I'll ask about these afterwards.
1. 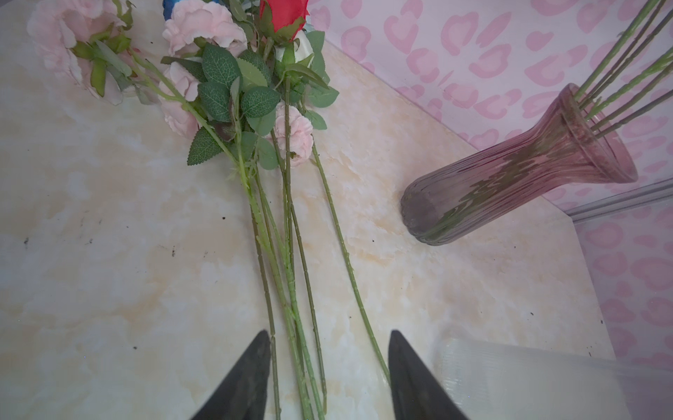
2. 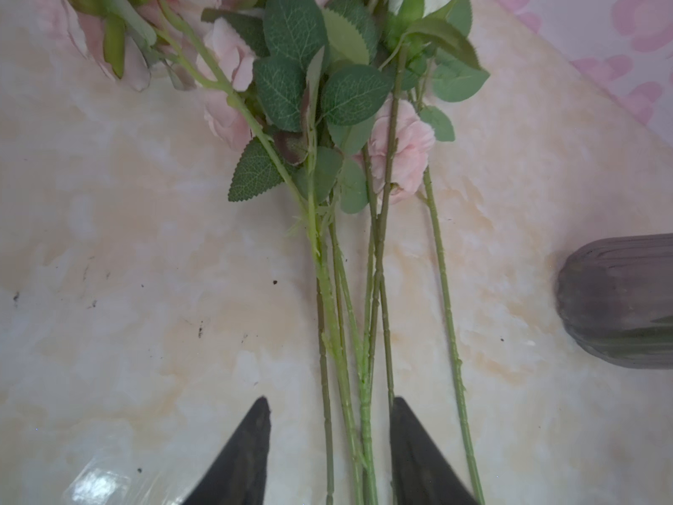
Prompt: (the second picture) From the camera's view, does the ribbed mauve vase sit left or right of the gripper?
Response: right

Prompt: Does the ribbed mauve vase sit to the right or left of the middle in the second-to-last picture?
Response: right

